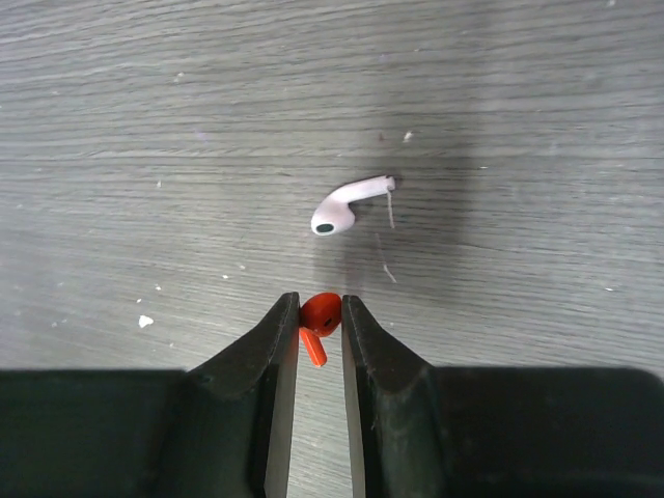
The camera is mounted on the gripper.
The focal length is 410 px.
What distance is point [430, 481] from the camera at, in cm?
3.2 centimeters
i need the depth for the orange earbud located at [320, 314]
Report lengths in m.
0.140 meters
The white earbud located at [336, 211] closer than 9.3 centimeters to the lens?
no
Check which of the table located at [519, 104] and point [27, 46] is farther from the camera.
point [27, 46]
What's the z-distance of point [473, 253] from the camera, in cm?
14.1 centimeters
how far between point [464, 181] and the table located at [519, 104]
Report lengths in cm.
2.7 centimeters
